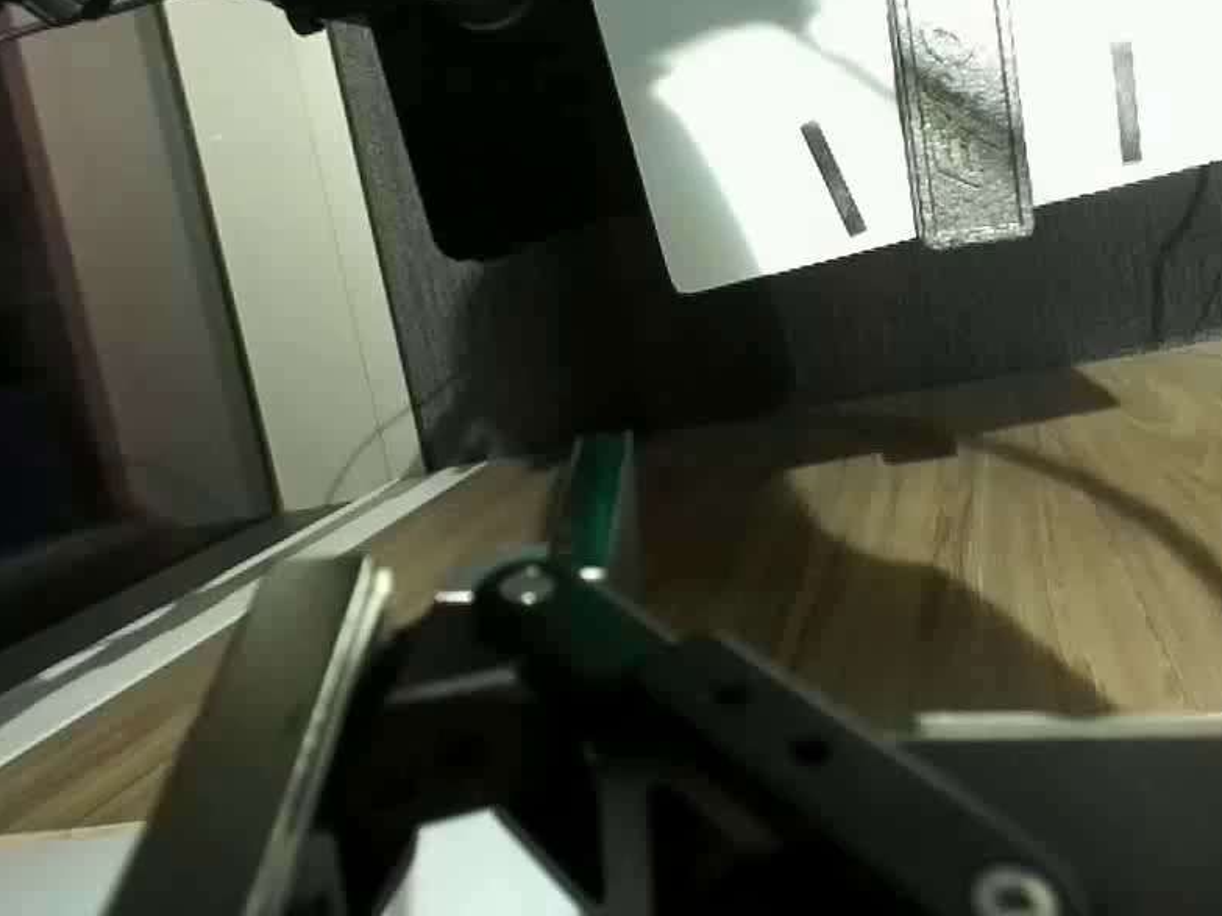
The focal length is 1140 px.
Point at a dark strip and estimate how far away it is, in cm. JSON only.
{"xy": [835, 178], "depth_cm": 55.2}
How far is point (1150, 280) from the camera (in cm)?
127.7
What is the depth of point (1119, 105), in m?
0.51
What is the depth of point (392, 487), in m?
1.53
